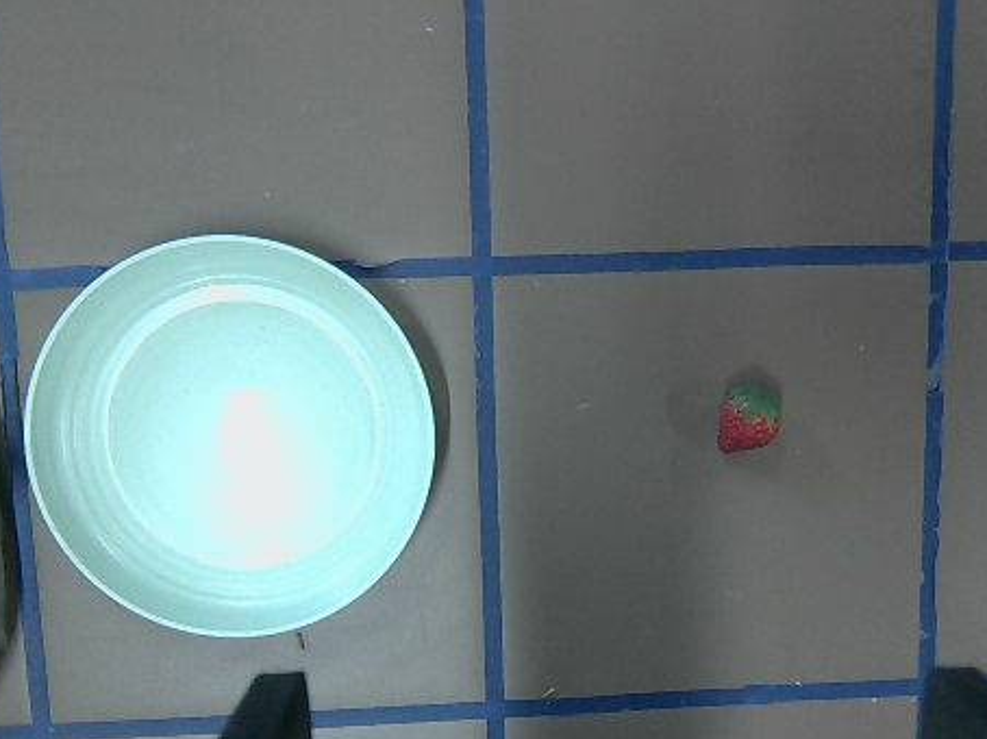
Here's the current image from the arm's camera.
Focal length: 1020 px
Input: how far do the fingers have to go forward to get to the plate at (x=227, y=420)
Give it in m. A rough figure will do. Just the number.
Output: 0.35
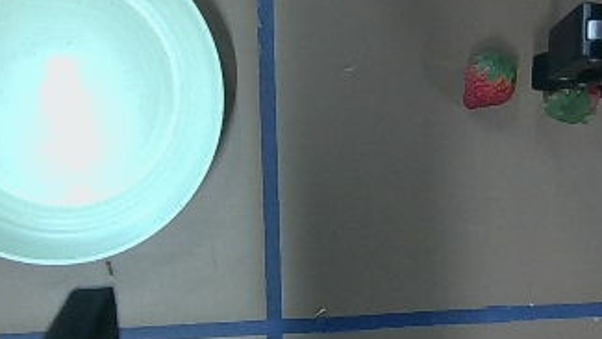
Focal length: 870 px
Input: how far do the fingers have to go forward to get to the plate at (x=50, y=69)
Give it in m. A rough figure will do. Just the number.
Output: 0.35
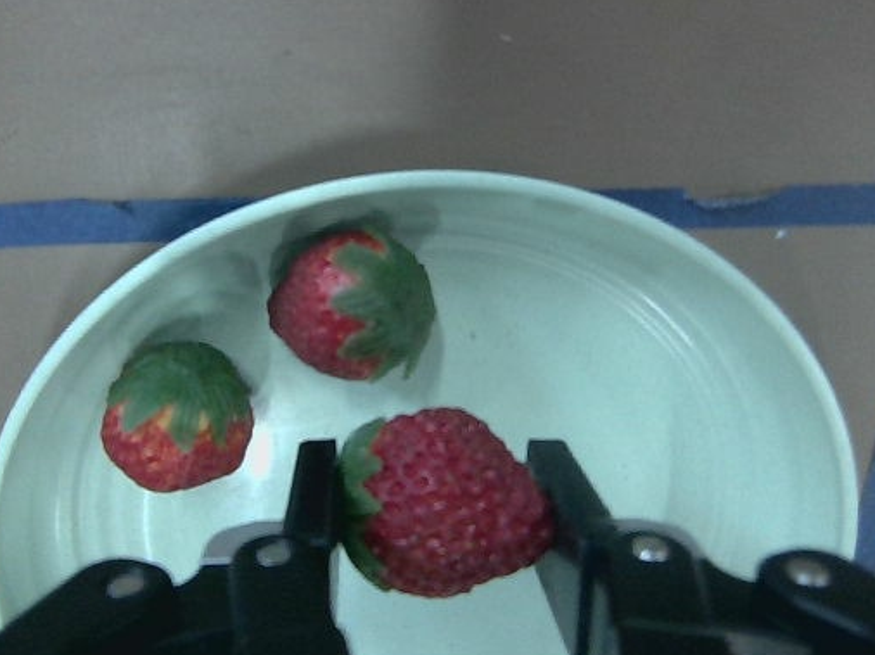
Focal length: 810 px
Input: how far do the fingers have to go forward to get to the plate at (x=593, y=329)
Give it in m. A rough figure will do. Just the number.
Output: 0.03
